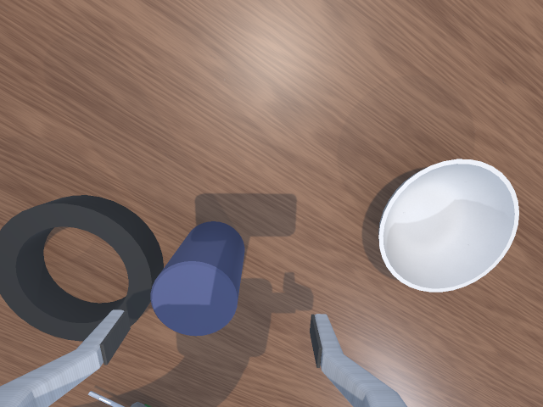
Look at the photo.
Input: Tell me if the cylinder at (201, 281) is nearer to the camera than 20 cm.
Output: yes
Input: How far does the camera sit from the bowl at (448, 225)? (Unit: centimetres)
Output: around 20.7 cm
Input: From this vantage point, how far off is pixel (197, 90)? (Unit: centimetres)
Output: around 17.8 cm
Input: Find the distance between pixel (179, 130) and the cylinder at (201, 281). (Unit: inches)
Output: around 4.2 in
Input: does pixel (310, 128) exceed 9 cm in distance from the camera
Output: yes
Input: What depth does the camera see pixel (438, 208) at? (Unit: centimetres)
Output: around 20.3 cm
